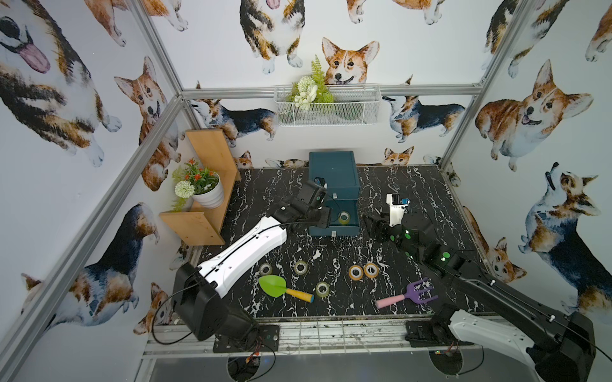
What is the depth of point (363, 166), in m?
1.279
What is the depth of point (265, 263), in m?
0.912
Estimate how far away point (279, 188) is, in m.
1.162
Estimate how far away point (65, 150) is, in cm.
51.2
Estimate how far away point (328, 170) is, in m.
0.917
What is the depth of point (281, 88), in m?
0.936
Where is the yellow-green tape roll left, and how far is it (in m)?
(265, 269), 0.899 m
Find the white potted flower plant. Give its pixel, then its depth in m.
(192, 182), 0.888 m
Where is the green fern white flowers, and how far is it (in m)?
(308, 90), 0.806 m
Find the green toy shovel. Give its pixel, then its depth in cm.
(275, 285), 84.6 cm
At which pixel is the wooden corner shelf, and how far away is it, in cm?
(201, 225), 83.9 cm
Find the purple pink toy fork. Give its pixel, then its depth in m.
(413, 294), 0.839 m
